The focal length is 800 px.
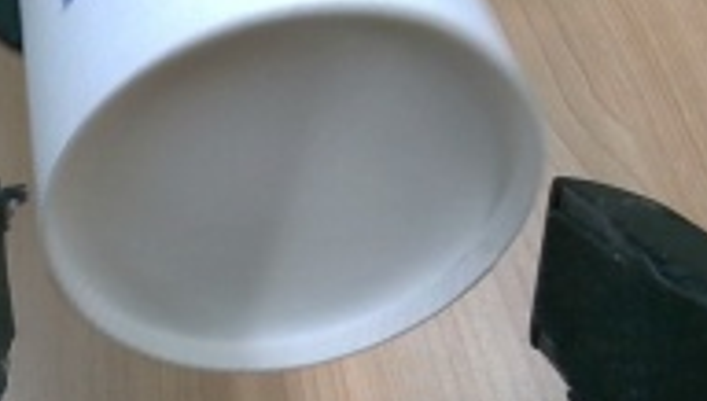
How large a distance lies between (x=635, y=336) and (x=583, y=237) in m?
0.012

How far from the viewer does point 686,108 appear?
27.1cm

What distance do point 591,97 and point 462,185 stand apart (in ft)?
0.589

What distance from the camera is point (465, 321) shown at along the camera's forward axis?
22.8cm

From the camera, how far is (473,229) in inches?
4.31

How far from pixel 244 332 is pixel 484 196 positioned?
0.038m

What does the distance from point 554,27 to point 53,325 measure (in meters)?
0.193

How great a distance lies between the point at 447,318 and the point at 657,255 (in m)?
0.147

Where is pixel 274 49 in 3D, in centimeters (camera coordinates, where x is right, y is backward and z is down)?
(-0.9, -8.4, -1.6)

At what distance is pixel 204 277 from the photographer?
4.15 inches

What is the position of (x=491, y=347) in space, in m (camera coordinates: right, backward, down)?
(0.035, -0.224, 0.039)

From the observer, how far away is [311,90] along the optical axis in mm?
89

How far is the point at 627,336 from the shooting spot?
8.8 centimetres

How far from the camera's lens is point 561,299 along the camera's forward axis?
3.89 inches

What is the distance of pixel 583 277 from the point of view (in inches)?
3.71

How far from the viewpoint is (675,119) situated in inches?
10.58

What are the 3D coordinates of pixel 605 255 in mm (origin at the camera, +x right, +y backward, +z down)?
(26, -90, 6)
